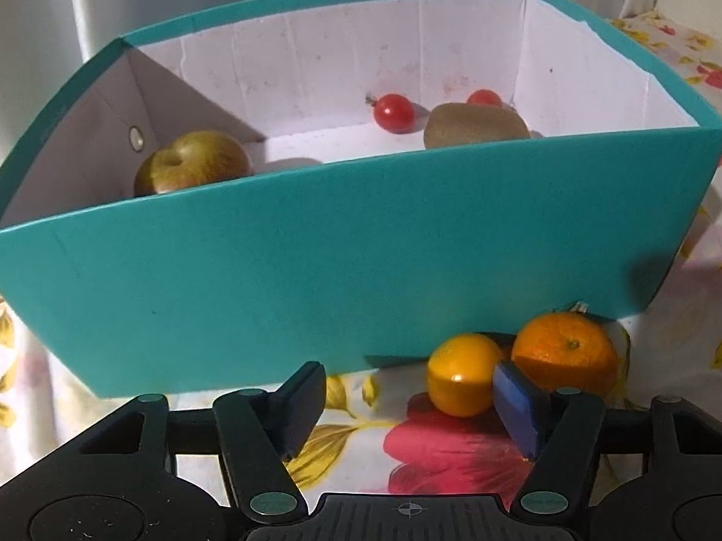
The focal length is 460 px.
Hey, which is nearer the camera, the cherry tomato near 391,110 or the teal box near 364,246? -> It looks like the teal box is nearer.
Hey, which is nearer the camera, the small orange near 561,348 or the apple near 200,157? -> It looks like the small orange is nearer.
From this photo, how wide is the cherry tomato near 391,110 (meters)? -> Around 0.03 meters, I'd say.
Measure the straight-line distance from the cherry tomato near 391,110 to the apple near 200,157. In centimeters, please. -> roughly 14 centimeters
